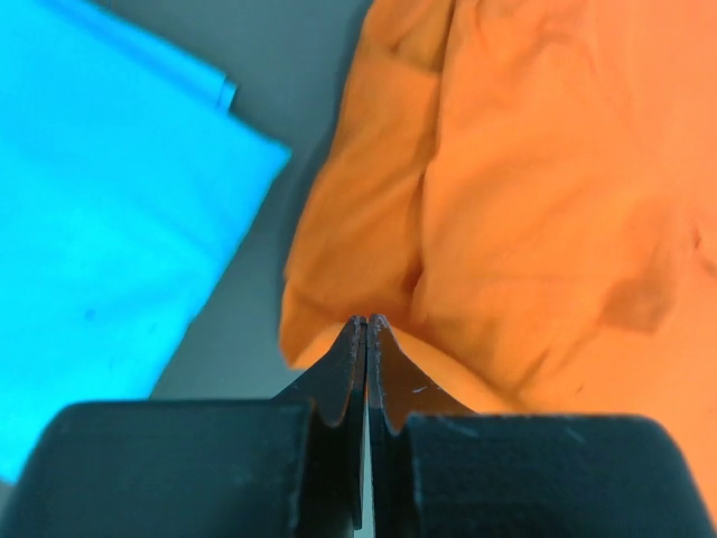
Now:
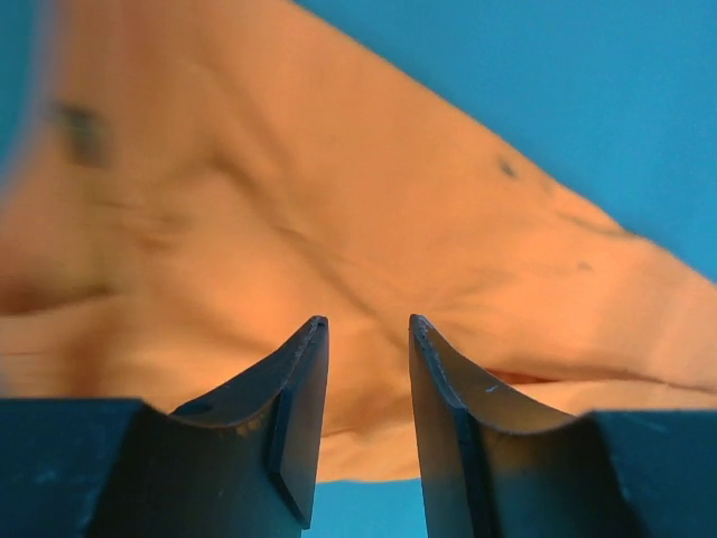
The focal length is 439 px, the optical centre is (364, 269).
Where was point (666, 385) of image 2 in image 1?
out of view
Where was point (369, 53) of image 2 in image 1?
out of view
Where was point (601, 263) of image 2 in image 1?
out of view
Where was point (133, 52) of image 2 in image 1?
out of view
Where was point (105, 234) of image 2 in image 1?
[463, 23]
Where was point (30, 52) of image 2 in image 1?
out of view
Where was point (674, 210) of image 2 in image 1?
out of view
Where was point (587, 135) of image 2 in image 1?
out of view
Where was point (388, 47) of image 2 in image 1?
out of view
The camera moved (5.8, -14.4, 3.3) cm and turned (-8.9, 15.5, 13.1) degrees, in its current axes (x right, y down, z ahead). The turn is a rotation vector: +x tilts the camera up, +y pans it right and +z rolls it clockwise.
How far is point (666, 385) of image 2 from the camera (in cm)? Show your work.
Same point in image 1: out of view, so can't triangulate
Depth ≈ 39.7 cm
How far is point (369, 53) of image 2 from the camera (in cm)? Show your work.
Same point in image 1: out of view, so can't triangulate
Depth ≈ 19.4 cm
